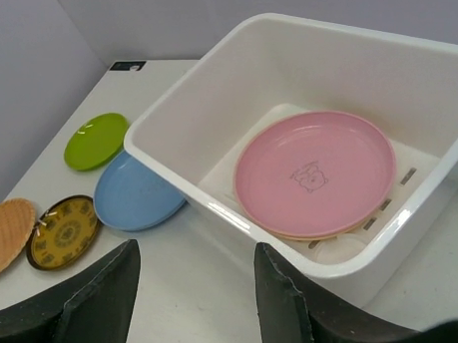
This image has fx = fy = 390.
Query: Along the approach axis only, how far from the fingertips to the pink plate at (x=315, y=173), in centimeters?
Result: 27.2
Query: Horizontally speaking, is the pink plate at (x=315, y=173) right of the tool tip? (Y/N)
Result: Y
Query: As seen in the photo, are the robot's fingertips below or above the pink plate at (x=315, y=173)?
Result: below
